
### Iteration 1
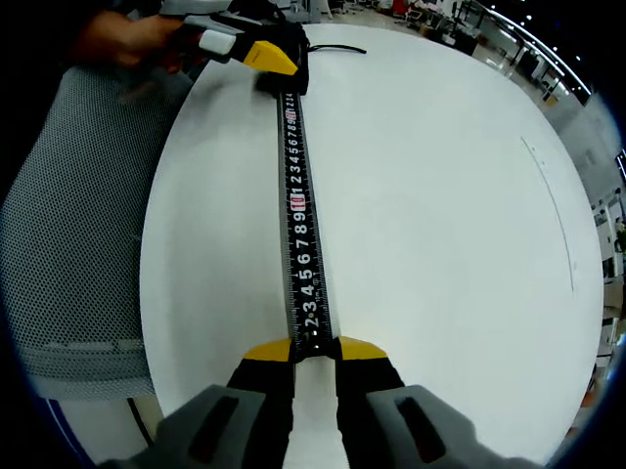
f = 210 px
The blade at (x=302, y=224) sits 5.3 inches from the camera.
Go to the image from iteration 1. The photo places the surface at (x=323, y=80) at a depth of 8.1 inches.
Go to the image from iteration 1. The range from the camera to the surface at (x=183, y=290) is 5.3 inches.

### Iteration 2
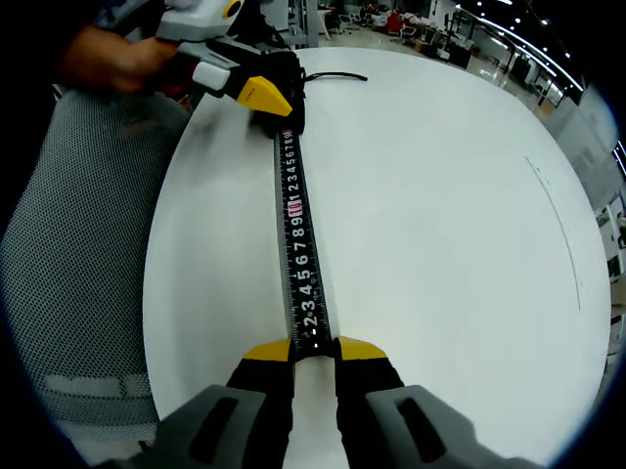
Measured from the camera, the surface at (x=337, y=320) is 5.3 inches away.
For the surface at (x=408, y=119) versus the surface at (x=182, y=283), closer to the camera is the surface at (x=182, y=283).
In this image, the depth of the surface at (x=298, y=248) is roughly 5.4 inches.
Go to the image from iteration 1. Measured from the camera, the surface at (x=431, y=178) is 6.4 inches away.

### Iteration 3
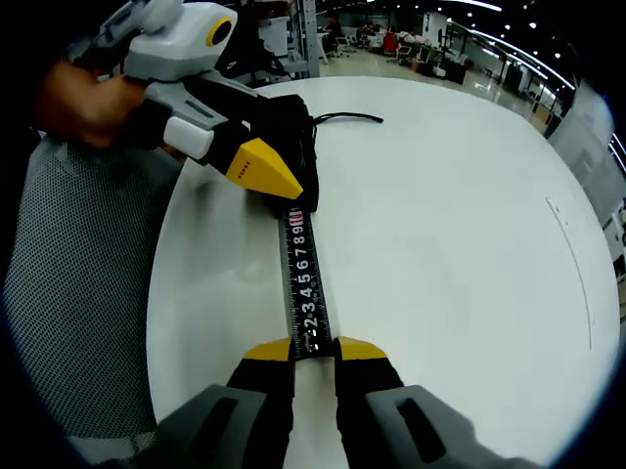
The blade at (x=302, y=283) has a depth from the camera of 5.1 inches.
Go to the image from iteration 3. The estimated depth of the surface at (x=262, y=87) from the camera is 14.8 inches.
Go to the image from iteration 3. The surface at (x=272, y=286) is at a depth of 5.9 inches.
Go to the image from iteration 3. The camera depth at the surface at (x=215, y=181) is 8.4 inches.
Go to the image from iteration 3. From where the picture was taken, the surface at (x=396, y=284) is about 5.6 inches away.
